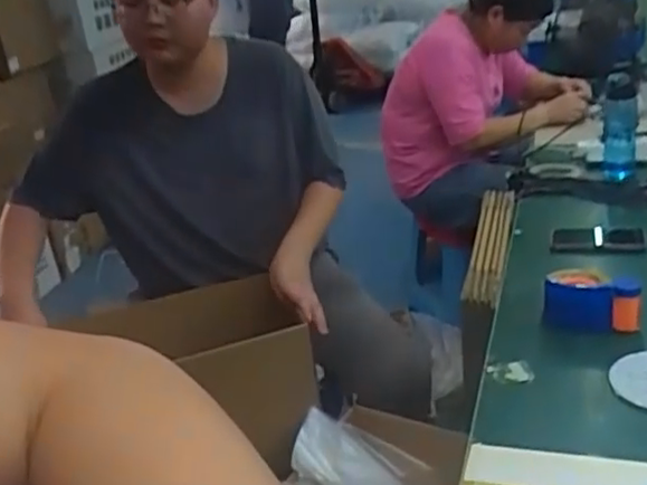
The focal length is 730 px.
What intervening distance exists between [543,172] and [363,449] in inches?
34.63

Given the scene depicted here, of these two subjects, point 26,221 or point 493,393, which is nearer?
point 493,393

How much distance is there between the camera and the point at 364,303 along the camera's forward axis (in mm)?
1550

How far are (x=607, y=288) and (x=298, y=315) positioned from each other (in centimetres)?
50.2

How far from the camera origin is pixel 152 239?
1472mm

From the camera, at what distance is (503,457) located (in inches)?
34.81

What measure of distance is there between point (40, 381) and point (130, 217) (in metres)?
1.266

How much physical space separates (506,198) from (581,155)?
386mm

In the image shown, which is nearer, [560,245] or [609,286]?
[609,286]

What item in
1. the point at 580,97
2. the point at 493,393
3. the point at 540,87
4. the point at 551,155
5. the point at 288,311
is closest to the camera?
the point at 493,393

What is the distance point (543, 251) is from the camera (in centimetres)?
135.2

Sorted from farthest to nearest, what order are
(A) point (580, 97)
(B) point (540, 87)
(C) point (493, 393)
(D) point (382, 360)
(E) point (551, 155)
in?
(B) point (540, 87), (A) point (580, 97), (E) point (551, 155), (D) point (382, 360), (C) point (493, 393)

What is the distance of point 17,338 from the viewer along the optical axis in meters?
0.261

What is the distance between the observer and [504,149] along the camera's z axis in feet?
6.820

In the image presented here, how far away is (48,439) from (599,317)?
98.7 centimetres

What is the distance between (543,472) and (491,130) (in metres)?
1.284

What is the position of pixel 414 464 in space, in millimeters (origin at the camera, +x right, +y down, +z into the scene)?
(161, 394, 1299)

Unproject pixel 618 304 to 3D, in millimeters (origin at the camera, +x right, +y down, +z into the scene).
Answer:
(435, 91, 1070)

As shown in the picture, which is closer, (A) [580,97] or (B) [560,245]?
(B) [560,245]

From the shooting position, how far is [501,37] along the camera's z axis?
2.146 metres

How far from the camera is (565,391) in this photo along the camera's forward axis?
0.962 m

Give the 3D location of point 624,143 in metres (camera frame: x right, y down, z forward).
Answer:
(0.715, -0.235, 1.728)

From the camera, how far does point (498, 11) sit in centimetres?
205.9
